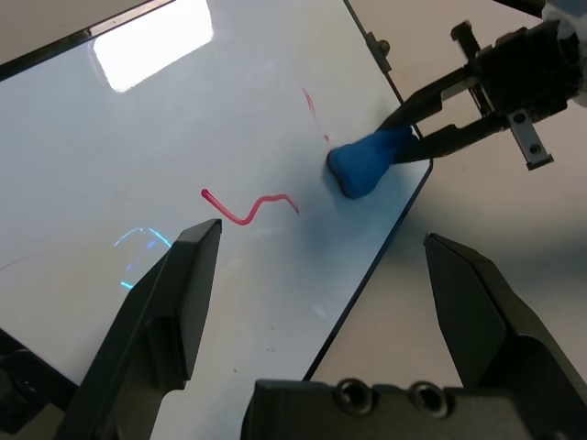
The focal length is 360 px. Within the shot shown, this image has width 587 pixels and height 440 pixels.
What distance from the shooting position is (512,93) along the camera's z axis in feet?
0.696

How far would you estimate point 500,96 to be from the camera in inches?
8.50

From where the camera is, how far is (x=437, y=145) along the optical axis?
251 millimetres

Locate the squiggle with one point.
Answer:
(246, 221)

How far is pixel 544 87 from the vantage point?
204 millimetres

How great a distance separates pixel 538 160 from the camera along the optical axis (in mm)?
209

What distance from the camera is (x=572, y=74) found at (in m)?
0.200
